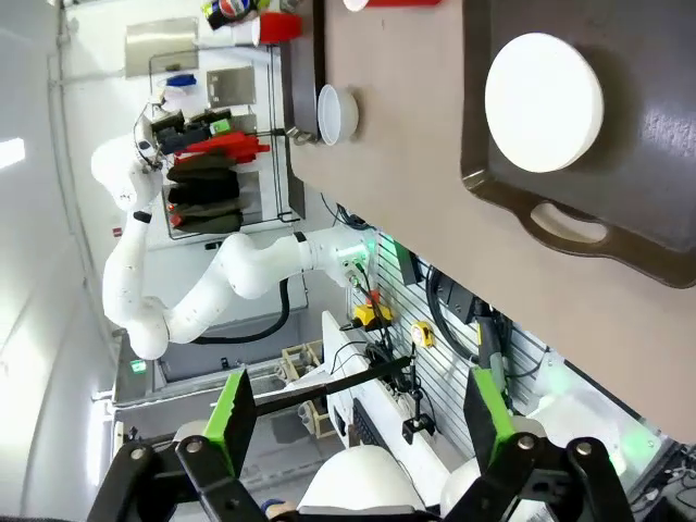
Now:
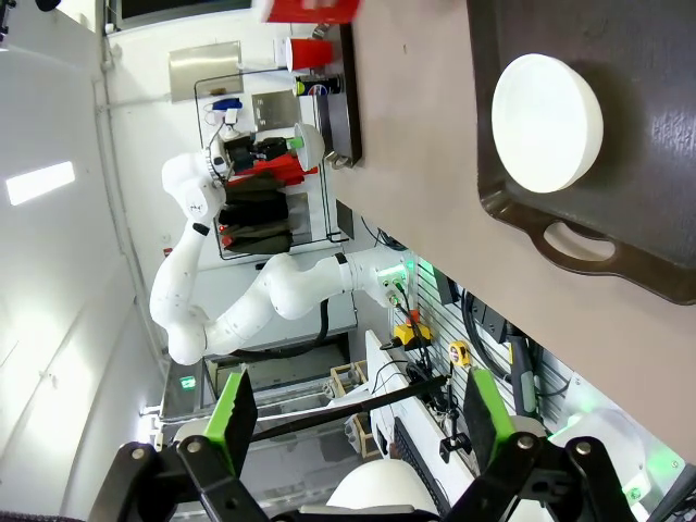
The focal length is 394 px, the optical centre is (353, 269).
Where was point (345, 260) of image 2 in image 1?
[304, 239]
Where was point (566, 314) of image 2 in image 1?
[549, 295]
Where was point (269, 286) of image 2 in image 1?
[225, 267]
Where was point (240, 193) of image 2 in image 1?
[191, 170]
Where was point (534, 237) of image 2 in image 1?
[522, 218]
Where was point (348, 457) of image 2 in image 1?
[301, 438]
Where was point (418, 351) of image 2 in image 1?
[378, 332]
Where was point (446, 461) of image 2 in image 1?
[409, 442]
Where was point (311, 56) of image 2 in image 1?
[278, 29]
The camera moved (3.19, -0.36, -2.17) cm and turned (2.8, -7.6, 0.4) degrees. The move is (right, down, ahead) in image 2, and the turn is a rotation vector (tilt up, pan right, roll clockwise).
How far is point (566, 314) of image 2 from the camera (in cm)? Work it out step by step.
Match in image 1: (549, 295)
Lens distortion: too large to triangulate
Estimated depth ≈ 35.8 cm
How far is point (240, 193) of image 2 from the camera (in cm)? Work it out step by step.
Match in image 1: (191, 170)
Lens distortion: too large to triangulate
Estimated depth ≈ 376.1 cm
